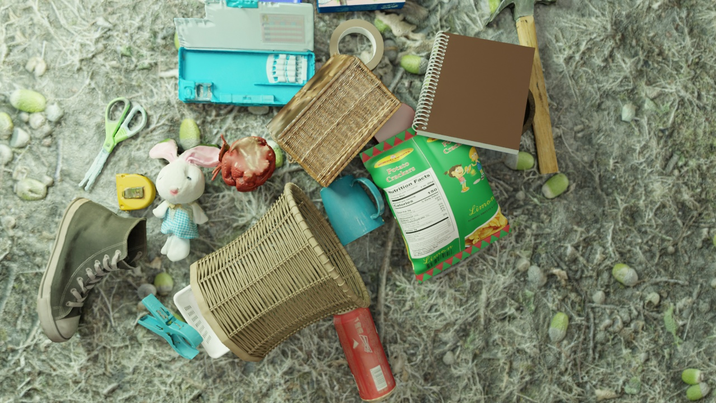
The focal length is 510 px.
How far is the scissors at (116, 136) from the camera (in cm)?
87.1
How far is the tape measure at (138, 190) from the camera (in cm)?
86.8
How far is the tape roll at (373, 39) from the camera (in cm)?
89.4
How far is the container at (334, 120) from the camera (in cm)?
83.3
